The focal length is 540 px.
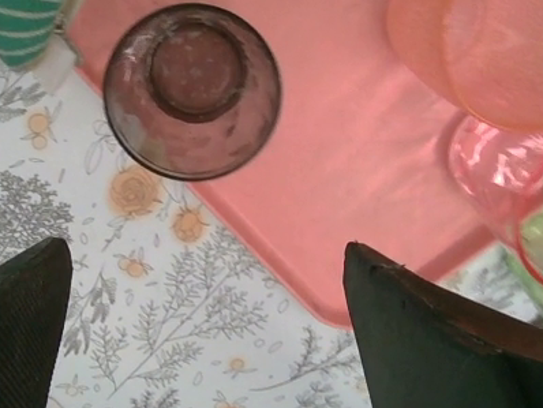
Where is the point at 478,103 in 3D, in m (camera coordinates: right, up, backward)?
(0.079, 0.039, -0.215)

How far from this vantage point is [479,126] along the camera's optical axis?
31.9cm

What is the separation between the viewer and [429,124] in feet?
1.03

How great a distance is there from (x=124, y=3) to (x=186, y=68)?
0.05 metres

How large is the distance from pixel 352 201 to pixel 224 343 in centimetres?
12.7

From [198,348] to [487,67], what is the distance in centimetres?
24.5

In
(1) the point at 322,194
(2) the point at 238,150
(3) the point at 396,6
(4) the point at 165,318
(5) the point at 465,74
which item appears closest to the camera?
(5) the point at 465,74

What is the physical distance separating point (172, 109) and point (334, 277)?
0.15m

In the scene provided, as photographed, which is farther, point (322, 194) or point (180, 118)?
point (322, 194)

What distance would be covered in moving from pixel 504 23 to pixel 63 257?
0.18 metres

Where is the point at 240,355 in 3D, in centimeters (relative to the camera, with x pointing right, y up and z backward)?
(-2.1, -10.2, -36.4)

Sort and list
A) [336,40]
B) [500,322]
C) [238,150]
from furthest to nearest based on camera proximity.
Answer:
[336,40], [238,150], [500,322]

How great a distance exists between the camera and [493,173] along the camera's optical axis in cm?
33.1

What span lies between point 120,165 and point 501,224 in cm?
23.0

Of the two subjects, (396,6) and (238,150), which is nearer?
(238,150)

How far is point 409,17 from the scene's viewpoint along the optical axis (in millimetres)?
237

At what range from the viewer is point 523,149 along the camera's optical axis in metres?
0.33

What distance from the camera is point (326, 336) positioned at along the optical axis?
1.199 ft

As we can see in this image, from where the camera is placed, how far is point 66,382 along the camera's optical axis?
0.36m

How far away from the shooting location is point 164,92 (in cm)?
28.3

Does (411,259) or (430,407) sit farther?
(411,259)

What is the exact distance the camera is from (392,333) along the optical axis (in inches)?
4.50

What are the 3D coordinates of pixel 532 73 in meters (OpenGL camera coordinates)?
(0.104, 0.053, -0.228)
